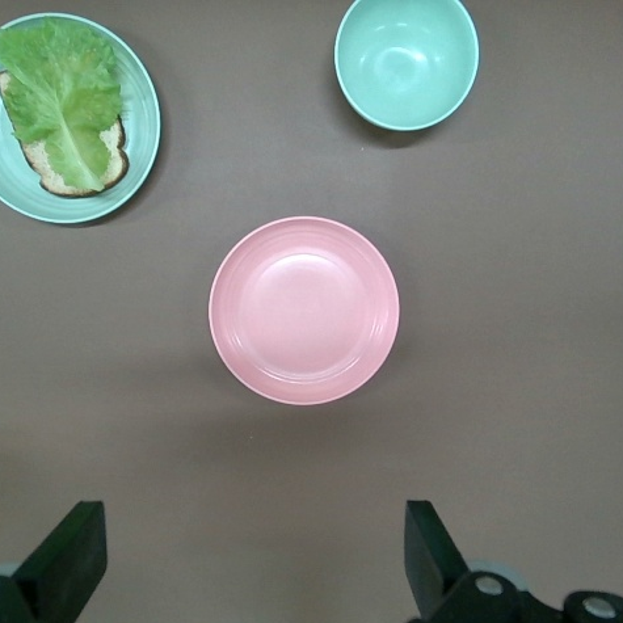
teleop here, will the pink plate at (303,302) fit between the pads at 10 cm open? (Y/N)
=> N.
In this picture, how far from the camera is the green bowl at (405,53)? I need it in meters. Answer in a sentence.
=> From the lens, the green bowl at (405,53) is about 0.51 m away.
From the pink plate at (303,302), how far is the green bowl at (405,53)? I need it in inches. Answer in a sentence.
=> Measured point to point, the pink plate at (303,302) and the green bowl at (405,53) are 11 in apart.
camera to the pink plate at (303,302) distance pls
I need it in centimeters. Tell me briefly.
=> The pink plate at (303,302) sits 55 cm from the camera.
